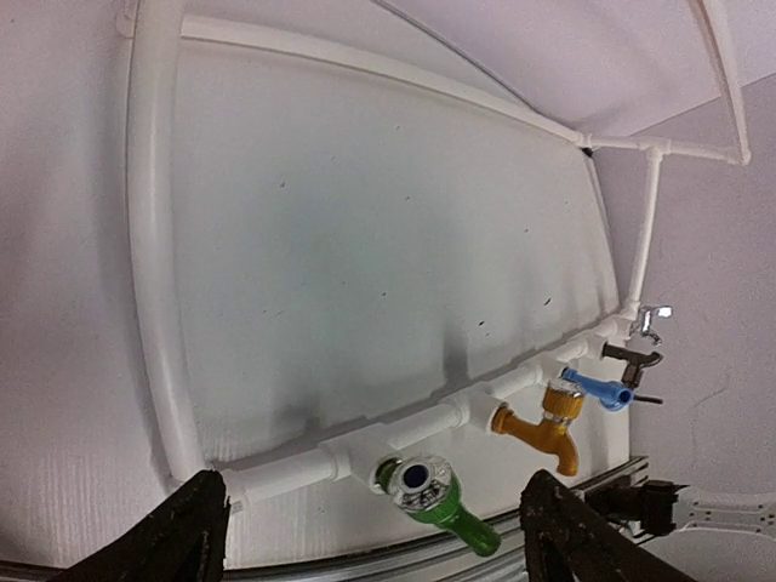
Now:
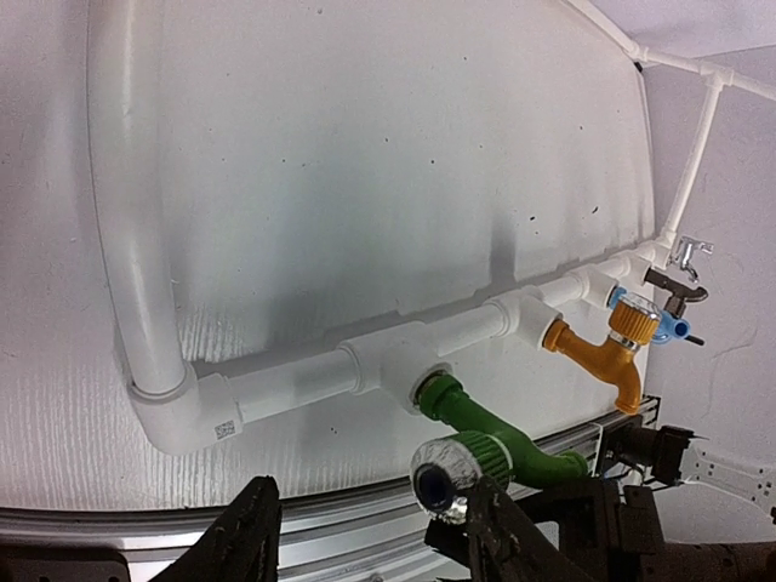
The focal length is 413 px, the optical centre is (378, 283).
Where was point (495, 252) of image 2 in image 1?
[447, 358]
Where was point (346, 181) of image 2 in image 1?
[314, 321]
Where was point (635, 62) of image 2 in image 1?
[583, 148]
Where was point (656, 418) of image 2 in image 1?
[647, 476]
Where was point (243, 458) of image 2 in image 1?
[252, 532]
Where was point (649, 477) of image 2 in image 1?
[638, 531]
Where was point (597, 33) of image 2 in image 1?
[539, 133]
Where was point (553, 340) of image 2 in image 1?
[499, 425]
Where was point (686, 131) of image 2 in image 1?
[638, 204]
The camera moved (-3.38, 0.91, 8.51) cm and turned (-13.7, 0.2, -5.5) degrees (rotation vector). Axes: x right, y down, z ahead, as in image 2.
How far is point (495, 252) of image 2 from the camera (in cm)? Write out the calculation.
Same point in image 1: (447, 358)
Lens distortion: small
With the camera's turn undone = (447, 358) rotated by (13.7, -0.2, 5.5) degrees = (442, 265)
Shift in x = 442 - 495 = -53 px
Pixels from centre = 442 - 378 = 64 px
Depth = (focal length * move right - pixels from centre * move ahead) / shift = (413 * (-3.38) - 64 * 8.51) / (-53) = (-1395.94 - 544.64) / (-53) = -1940.58 / (-53) = 36.6 cm
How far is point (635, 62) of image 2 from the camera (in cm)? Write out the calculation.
Same point in image 1: (583, 148)
Lens distortion: too large to triangulate
Depth by eye ≈ 69.8 cm
